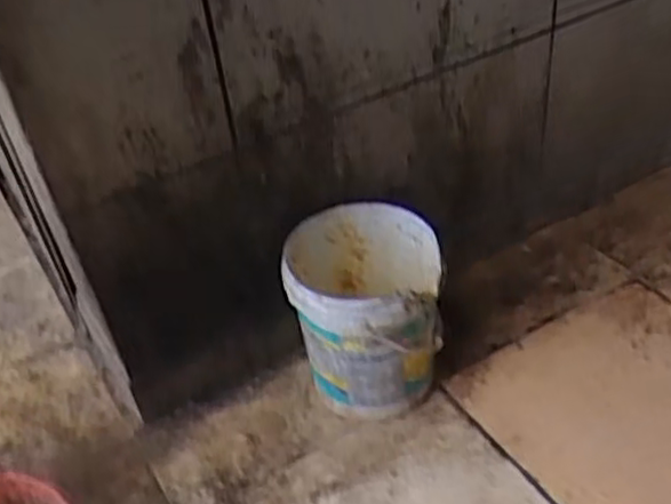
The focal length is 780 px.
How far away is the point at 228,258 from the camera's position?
1.67m

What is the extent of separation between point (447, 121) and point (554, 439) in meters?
0.75

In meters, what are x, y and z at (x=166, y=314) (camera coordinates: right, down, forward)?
(-0.359, 0.134, 1.674)

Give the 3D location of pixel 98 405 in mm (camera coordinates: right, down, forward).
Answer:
(-551, 358, 1837)

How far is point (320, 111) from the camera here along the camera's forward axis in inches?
62.82

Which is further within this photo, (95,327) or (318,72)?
(95,327)

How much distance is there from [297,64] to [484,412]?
2.733 ft

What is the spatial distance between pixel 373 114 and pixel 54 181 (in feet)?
2.14

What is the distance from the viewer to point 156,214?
152.5 cm

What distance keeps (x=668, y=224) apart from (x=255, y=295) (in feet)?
3.94

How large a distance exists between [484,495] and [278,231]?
69.0cm

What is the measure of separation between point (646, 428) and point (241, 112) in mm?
1055

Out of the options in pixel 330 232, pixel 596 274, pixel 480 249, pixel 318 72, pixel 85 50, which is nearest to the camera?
pixel 85 50

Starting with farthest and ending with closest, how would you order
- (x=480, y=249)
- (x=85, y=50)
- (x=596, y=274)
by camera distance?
(x=480, y=249), (x=596, y=274), (x=85, y=50)

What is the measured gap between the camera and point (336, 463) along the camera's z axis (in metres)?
1.61

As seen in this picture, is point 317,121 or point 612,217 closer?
point 317,121

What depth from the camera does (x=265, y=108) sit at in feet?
4.95

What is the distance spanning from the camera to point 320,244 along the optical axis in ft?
5.51

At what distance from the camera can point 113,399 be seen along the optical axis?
6.078 ft

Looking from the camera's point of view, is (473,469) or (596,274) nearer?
(473,469)

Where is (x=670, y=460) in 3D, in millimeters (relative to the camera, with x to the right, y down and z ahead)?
(673, 418, 1539)

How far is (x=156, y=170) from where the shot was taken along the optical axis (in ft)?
4.79

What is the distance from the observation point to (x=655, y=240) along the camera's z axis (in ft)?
6.96
